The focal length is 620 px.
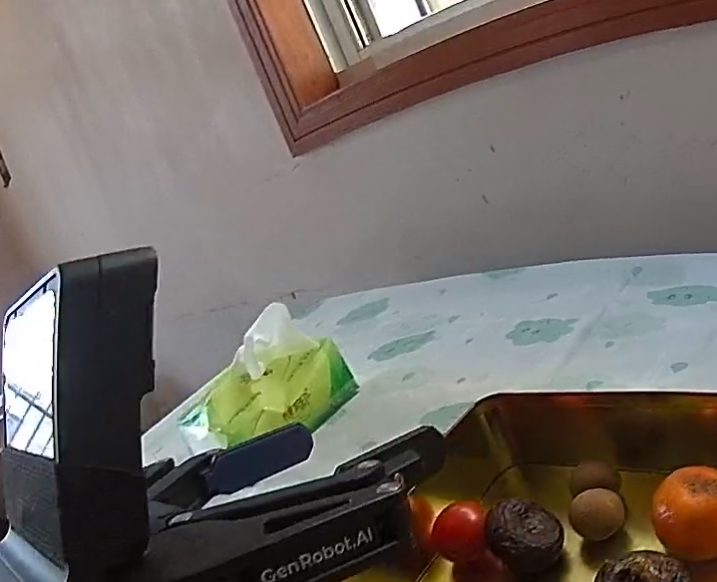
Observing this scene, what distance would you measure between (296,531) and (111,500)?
0.049 m

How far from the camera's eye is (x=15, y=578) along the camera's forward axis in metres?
0.135

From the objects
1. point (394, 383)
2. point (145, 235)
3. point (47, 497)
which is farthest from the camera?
point (145, 235)

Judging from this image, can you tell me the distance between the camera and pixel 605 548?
0.785 ft

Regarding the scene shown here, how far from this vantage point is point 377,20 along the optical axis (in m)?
1.036

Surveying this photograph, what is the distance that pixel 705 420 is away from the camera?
9.36 inches

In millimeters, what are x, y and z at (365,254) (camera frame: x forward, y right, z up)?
(1021, 10, 60)

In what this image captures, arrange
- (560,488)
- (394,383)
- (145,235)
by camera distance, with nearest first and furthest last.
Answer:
(560,488) → (394,383) → (145,235)

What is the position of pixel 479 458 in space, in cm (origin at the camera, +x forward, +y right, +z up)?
(31.1, 6.3, -8.8)

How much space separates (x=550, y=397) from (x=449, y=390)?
0.173m

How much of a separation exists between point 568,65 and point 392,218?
14.96 inches

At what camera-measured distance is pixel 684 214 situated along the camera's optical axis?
0.614 m

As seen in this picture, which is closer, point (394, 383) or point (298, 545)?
point (298, 545)

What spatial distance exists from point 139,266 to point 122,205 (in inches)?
62.22

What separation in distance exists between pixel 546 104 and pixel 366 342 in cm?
34.9

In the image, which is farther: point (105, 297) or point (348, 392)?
point (348, 392)

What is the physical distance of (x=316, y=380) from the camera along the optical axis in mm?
500

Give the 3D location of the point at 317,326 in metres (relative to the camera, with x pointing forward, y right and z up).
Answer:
(0.779, -0.051, -0.044)

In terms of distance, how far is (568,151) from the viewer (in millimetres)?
690

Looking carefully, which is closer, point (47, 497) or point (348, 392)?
point (47, 497)

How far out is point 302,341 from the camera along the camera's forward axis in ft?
1.643

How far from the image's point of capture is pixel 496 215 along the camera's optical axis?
0.805 m

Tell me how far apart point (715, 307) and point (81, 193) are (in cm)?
181.2
